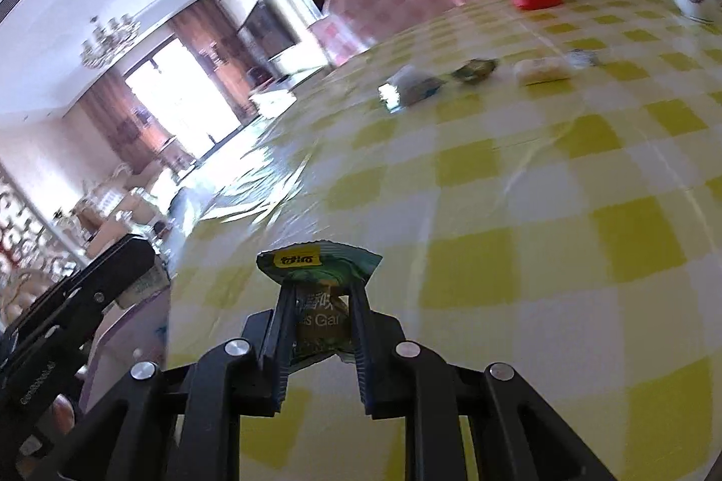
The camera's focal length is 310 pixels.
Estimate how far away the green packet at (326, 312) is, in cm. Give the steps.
Real size ≈ 4.5 cm
Edges: (315, 241), (334, 354)
Apparent size = √((334 − 315)² + (354 − 241)²) = 115 px
Distance from the camera = focal length × real size ÷ apparent size = 310 × 4.5 ÷ 115 = 12.1 cm
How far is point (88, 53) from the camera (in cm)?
251.1
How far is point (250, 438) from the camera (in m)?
0.156
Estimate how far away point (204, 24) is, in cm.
421.0
